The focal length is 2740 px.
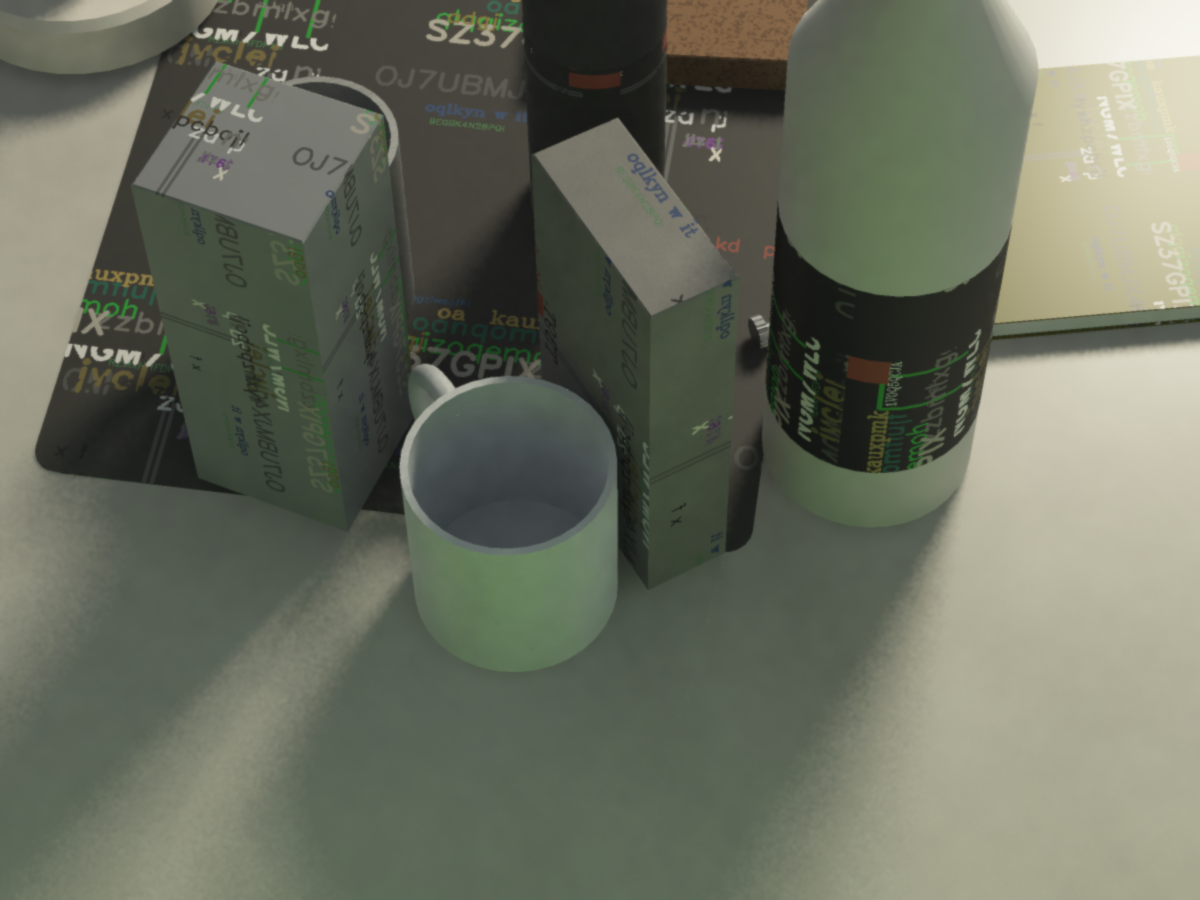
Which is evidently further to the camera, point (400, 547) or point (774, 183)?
point (774, 183)

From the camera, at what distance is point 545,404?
1.08 metres

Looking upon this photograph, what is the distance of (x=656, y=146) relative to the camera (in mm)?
1183

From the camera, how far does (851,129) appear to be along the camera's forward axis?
3.092 feet

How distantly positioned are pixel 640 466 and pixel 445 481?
0.09 meters

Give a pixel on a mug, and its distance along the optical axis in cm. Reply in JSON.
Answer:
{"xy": [508, 496], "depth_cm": 113.3}

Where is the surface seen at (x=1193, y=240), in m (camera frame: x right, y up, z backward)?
(0.260, 0.092, -1.201)

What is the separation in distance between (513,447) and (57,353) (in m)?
0.22

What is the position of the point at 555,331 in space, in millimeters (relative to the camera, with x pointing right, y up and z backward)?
(-17, 47, -1077)

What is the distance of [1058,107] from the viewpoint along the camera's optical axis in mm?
1246

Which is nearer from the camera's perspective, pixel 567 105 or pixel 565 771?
pixel 565 771

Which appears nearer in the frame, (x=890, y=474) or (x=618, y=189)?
(x=618, y=189)

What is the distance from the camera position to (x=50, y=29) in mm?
1251

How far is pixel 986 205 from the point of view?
975 millimetres

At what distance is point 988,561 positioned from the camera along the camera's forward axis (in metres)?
1.12

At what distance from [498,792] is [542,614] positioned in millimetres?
71

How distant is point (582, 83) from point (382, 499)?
191 millimetres

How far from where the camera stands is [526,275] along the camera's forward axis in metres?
1.21
